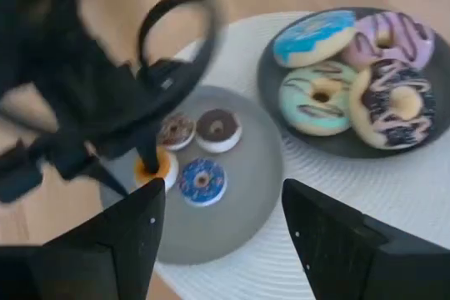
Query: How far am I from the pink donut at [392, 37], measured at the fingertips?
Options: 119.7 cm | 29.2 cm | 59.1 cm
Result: 29.2 cm
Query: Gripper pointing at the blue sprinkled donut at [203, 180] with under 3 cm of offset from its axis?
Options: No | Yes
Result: No
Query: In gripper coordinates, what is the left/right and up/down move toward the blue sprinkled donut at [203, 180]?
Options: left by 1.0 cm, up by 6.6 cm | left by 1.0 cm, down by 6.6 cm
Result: left by 1.0 cm, down by 6.6 cm
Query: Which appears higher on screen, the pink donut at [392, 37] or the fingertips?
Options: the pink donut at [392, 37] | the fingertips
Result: the pink donut at [392, 37]
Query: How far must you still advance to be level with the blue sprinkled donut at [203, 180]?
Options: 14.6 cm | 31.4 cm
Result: 14.6 cm
